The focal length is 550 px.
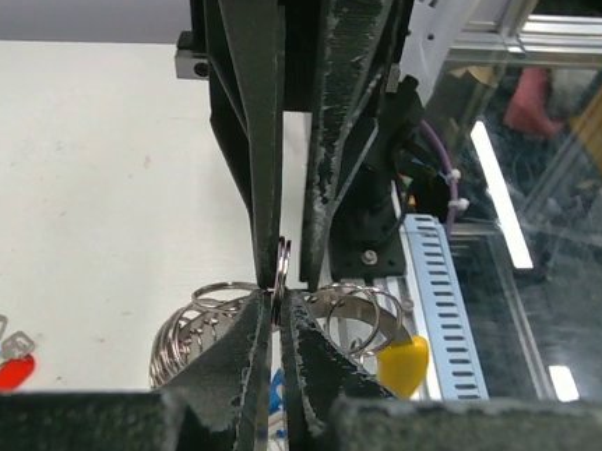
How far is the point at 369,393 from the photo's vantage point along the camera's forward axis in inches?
3.14

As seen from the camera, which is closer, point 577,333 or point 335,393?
point 335,393

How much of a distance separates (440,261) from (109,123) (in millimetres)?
375

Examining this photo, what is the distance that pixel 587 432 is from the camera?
0.033m

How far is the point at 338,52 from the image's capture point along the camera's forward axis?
5.34 inches

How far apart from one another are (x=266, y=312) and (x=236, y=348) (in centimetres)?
2.6

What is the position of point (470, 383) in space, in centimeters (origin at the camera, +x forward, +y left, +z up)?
(45.1, -13.8, -13.0)

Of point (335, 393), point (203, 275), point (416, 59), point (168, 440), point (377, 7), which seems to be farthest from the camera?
point (203, 275)

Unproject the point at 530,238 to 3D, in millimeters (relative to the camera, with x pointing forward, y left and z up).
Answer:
(551, -227, -13)

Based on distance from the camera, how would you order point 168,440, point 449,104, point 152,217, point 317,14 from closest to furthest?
point 168,440
point 317,14
point 152,217
point 449,104

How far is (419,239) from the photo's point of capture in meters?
0.536

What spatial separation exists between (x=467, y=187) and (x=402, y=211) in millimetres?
104

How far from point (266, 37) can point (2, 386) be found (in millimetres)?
387

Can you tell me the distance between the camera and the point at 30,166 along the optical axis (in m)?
0.542

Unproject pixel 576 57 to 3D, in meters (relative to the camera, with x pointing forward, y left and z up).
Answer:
(0.754, -0.372, 0.227)

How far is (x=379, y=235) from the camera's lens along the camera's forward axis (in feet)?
1.709

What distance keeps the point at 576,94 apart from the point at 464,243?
31.0cm

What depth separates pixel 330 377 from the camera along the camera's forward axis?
8.6 centimetres

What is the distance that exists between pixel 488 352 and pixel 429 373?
0.057m

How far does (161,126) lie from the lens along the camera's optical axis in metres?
0.593

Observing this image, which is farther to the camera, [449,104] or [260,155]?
[449,104]

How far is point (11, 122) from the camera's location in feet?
1.892
